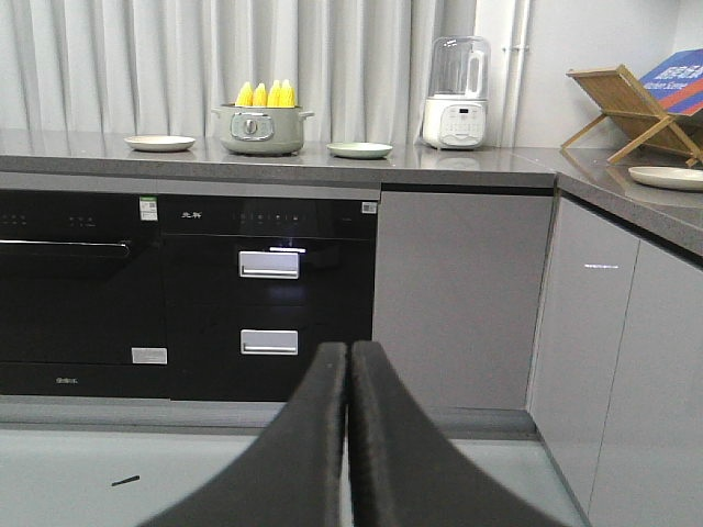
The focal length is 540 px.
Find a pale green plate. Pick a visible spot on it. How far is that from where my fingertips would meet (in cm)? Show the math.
Where the fingertips would meet: pixel (352, 381), depth: about 12.0 cm
Pale green plate: pixel (360, 150), depth: about 154.7 cm
Ahead = object depth - fingertip depth = 154.7 - 12.0 = 142.7 cm
Right of the fingertips: about 2.6 cm
Down from the fingertips: about -30.1 cm
Total distance = sqrt(ahead^2 + right^2 + down^2) = sqrt(142.7^2 + 2.6^2 + (-30.1)^2) = 145.9 cm
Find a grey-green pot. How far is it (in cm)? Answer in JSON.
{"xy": [260, 130], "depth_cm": 150.1}
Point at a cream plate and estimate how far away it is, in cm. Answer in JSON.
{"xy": [160, 144], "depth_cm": 153.9}
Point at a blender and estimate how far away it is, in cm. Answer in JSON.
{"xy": [456, 93], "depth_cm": 186.1}
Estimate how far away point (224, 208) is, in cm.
146.6
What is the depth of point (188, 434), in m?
1.658
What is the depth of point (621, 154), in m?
1.564
